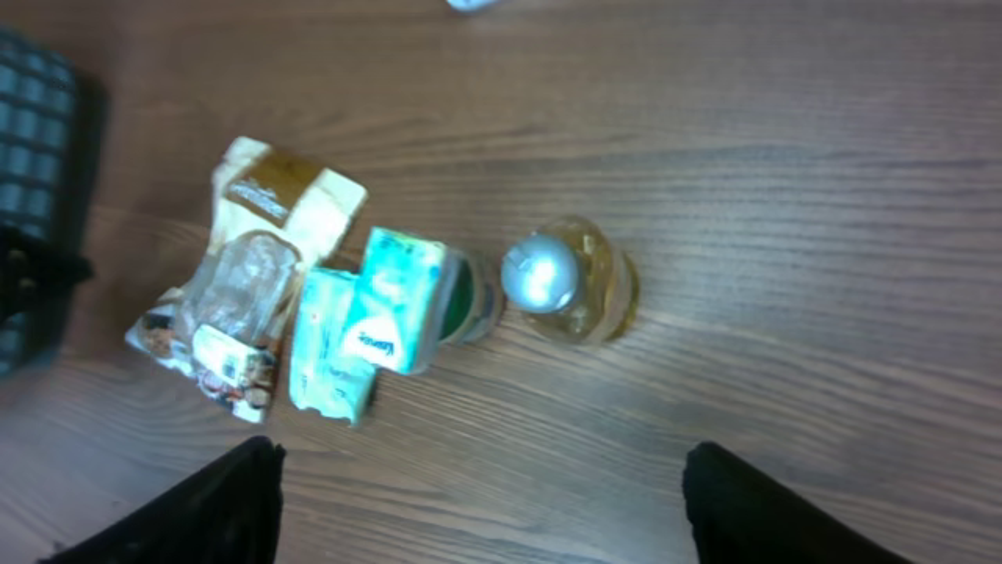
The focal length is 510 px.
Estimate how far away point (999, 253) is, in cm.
27.6
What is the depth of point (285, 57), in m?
0.481
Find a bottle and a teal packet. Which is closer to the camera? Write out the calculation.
Bottle: at (569, 279), depth ≈ 19.7 cm
Teal packet: at (332, 376), depth ≈ 39.2 cm
Depths: 19.7 < 39.2
Answer: bottle
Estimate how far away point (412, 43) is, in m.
0.429
